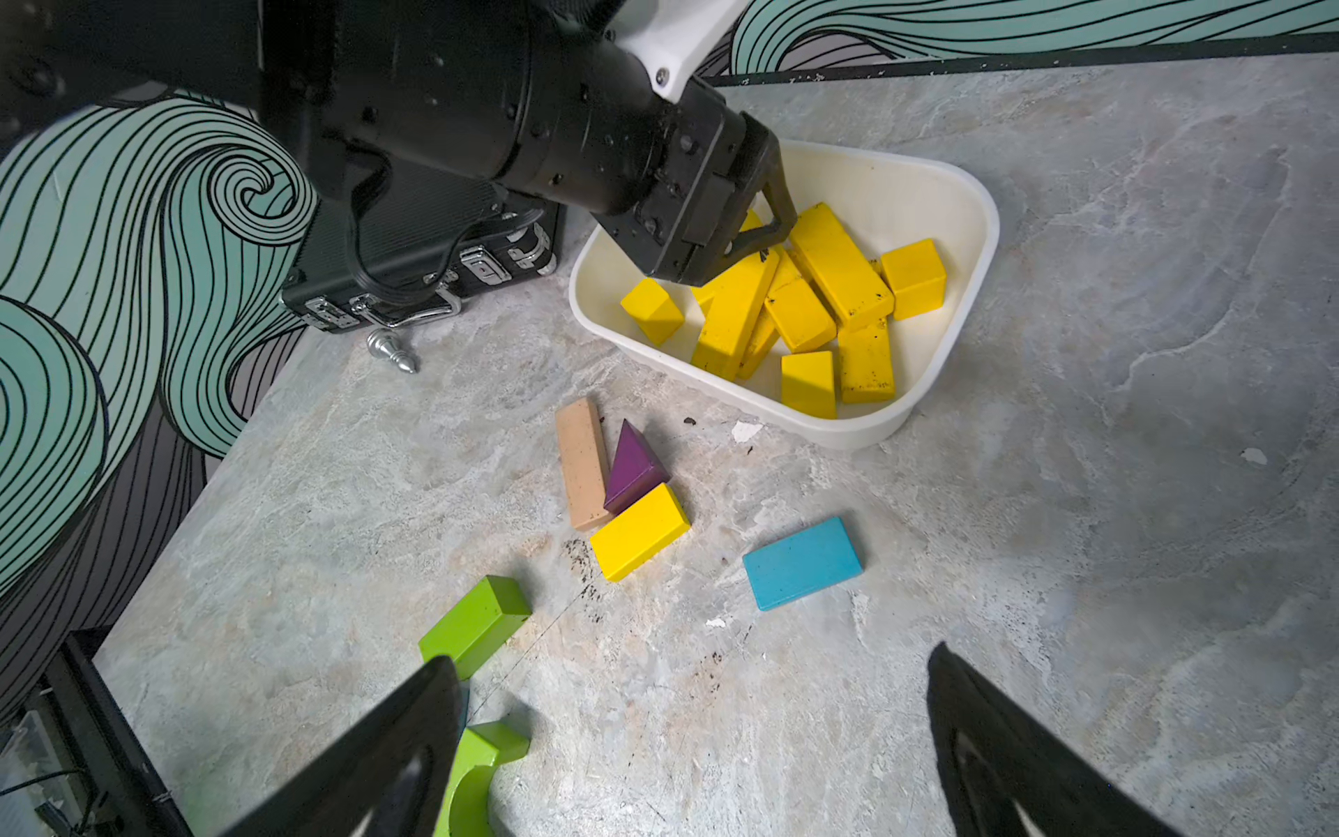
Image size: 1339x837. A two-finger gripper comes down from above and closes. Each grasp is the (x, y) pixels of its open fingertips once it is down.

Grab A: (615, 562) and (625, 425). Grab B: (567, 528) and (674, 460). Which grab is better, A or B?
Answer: B

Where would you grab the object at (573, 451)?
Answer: [[563, 501], [681, 478]]

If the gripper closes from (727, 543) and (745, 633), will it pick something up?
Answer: No

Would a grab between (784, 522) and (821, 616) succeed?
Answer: Yes

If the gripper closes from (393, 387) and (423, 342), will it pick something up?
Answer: Yes

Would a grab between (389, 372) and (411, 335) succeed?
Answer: Yes

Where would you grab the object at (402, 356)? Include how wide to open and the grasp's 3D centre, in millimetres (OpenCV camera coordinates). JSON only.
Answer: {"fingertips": [[372, 368], [421, 343]], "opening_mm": 61, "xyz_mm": [-280, -53, 464]}

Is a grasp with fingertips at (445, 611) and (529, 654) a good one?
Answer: Yes

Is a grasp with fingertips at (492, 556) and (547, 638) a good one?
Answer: Yes

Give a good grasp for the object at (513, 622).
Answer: [[470, 697], [504, 552]]

